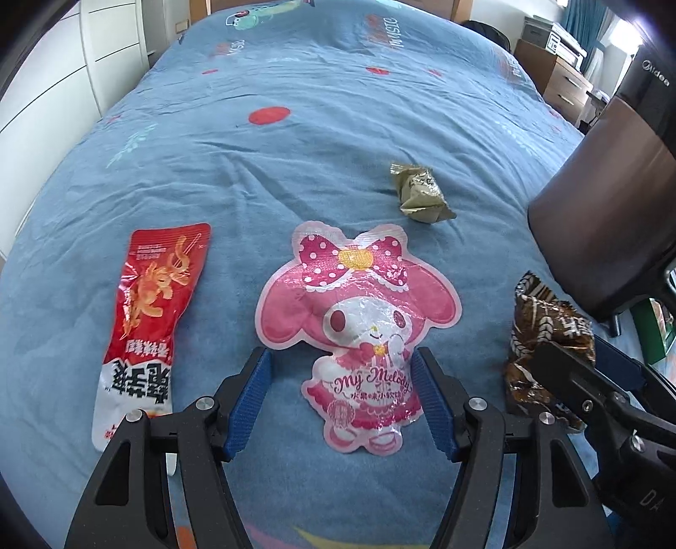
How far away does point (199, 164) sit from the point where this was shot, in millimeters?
Approximately 176 millimeters.
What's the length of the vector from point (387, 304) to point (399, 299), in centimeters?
Approximately 0.8 centimeters.
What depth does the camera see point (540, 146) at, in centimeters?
Approximately 29.1 centimeters.
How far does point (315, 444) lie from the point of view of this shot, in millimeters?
Approximately 96 millimeters.
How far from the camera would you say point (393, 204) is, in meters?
Approximately 0.164 meters.
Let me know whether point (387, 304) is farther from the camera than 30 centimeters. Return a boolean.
False
